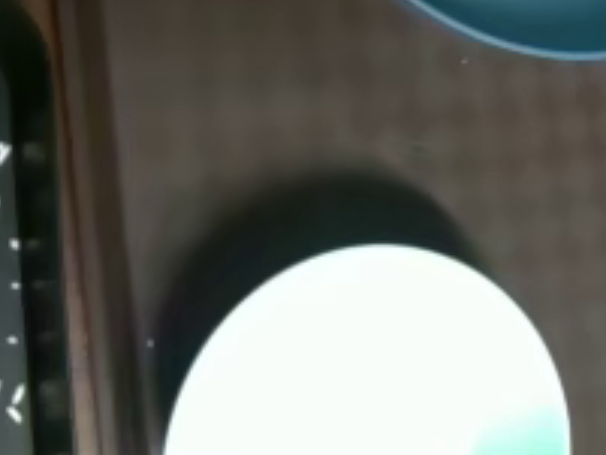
1. What's the as-the-crow-flies distance from the point at (547, 19) to the point at (538, 170)? (Unit: m) A rough figure will do. Return JSON.
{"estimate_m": 0.05}
2. What's the as-the-crow-flies distance from the point at (40, 326) to the point at (40, 143)? (Unit: m) A rough figure will do. Return JSON.
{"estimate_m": 0.05}
3. What's the as-the-crow-flies distance from the point at (272, 338) to the point at (450, 10)? (Unit: m) A rough figure will do. Return JSON.
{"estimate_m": 0.12}
4. Estimate the camera's range to the point at (164, 82). (Unit: m) A rough figure will do. Return JSON.
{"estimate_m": 0.31}
5. The point at (547, 19) is how far from the camera? (Unit: m) A rough figure will do. Return JSON.
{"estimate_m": 0.33}
6. Does the point at (450, 10) sit beyond the 0.2 meters mark from the camera? Return JSON.
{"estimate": true}
7. how far away is the point at (40, 326) from the camera in this shot
(Unit: m) A rough figure will do. Return JSON.
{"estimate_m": 0.29}
